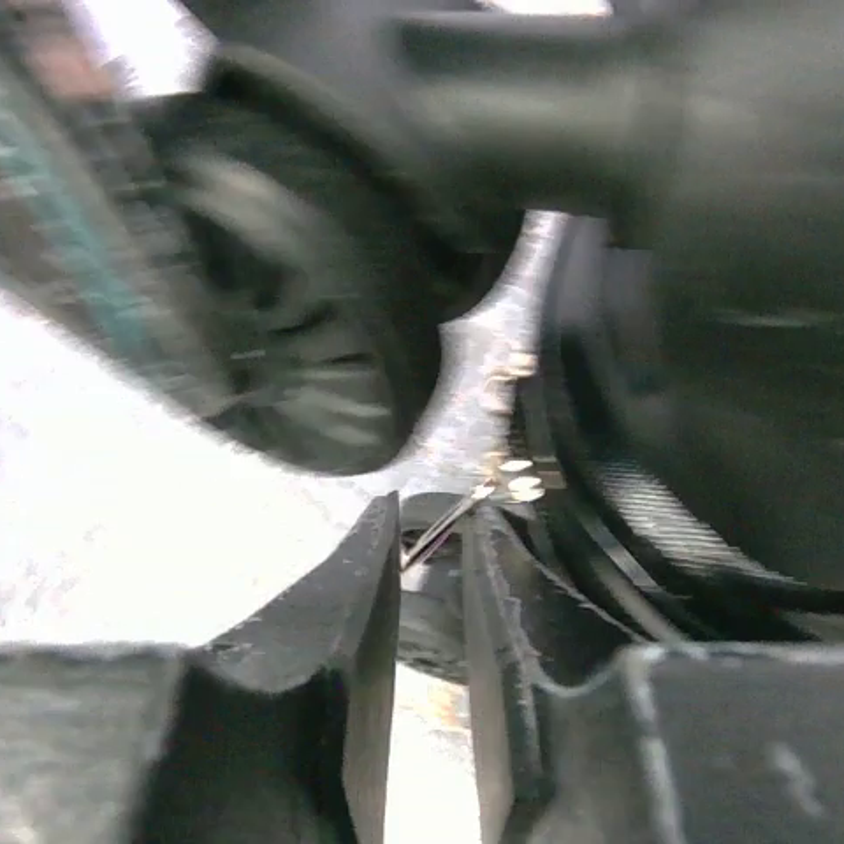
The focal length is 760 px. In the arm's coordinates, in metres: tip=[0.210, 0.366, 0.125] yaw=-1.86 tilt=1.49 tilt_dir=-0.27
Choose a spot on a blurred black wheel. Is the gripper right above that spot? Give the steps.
Blurred black wheel: pixel (296, 336)
Going straight down, the gripper lands at: (429, 510)
Error right in the picture ≈ 0.002 m
Error up in the picture ≈ -0.016 m (measured in the arm's xy plane; from this camera angle, the point appears above the landing spot)
Picture right, in the arm's axes = (cos(yaw), sin(yaw)) = (cos(-1.86), sin(-1.86)) = (-0.285, -0.958)
Picture up, in the arm's axes = (-sin(yaw), cos(yaw)) = (0.958, -0.285)
Move = error right * picture right + error up * picture up = 0.002 * (-0.285, -0.958) + (-0.016) * (0.958, -0.285) = (-0.016, 0.003) m
New position = tip + move = (0.210, 0.366) + (-0.016, 0.003) = (0.194, 0.369) m
Length of the move = sqrt((-0.016)^2 + 0.003^2) = 0.016 m
Lined up (within 0.02 m)? 0.016 < 0.02, so yes
